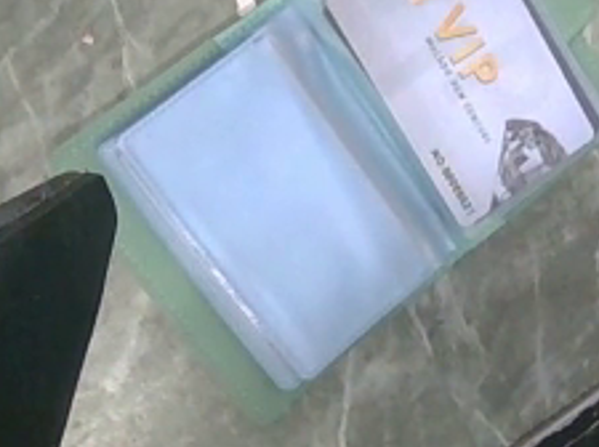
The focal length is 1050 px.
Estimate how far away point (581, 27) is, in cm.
34.2
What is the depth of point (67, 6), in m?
0.292
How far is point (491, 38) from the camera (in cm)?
32.5
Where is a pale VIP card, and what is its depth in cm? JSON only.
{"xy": [443, 30], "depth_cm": 32.0}
